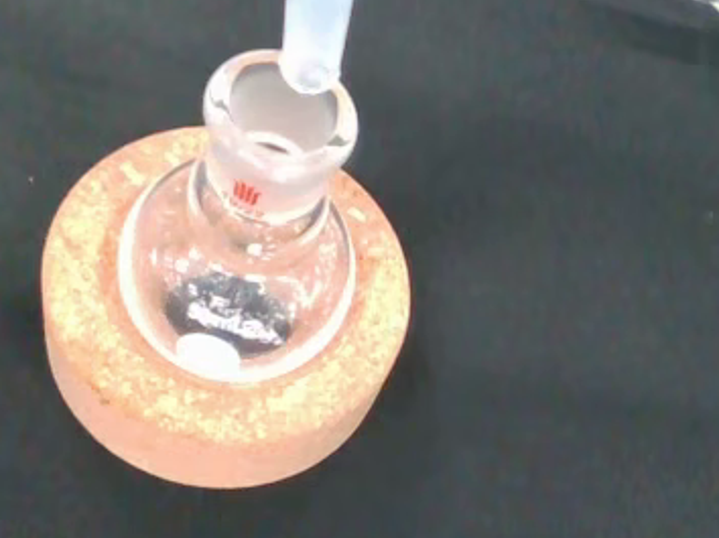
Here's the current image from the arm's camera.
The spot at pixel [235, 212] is 67 mm above the table.
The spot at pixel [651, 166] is 0 mm above the table.
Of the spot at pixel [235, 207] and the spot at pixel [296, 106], the spot at pixel [296, 106] is higher.
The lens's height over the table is 273 mm.
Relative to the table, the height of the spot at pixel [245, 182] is 79 mm.
